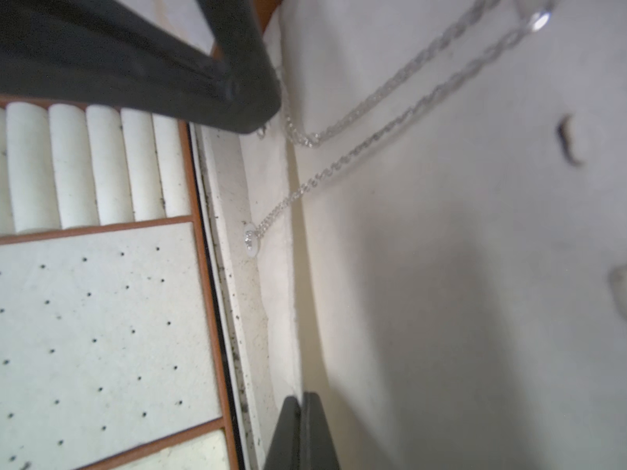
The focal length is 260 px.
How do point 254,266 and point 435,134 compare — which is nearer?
point 435,134

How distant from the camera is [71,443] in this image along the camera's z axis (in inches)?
3.70

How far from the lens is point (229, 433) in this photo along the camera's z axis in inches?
4.43

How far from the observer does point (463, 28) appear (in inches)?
2.61

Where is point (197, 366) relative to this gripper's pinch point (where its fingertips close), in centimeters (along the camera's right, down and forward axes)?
(-4.8, 0.1, 2.3)

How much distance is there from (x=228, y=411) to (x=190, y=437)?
0.018 m

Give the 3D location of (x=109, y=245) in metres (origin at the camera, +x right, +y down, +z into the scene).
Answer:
(-0.095, 0.005, 0.116)

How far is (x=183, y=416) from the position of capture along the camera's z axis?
108 millimetres

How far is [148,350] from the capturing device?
11.0 centimetres

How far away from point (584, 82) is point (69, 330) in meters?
0.174

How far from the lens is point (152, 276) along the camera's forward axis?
11.8 centimetres

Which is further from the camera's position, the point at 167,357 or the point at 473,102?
the point at 167,357

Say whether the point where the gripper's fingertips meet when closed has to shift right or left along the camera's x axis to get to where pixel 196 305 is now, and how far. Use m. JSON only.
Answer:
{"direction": "left", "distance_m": 0.050}

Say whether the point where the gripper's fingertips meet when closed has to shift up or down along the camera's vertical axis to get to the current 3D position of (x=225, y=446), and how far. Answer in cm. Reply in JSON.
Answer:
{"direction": "down", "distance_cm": 3.3}

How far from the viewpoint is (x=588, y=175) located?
0.179 ft

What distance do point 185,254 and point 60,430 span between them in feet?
0.262

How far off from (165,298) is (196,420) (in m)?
0.053

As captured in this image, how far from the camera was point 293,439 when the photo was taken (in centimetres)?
6.8

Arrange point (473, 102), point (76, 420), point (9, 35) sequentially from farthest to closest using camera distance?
point (76, 420), point (473, 102), point (9, 35)

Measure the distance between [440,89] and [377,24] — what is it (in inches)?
1.09

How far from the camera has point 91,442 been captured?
0.315ft

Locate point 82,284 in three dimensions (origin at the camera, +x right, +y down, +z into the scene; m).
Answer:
(-0.102, 0.020, 0.109)

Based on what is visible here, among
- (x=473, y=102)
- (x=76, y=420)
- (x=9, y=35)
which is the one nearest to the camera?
(x=9, y=35)

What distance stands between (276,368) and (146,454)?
6.2 cm

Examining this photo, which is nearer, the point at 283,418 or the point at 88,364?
the point at 283,418

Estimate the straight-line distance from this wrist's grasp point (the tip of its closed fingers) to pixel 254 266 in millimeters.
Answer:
63

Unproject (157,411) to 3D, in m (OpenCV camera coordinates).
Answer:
(-0.068, 0.071, 0.106)
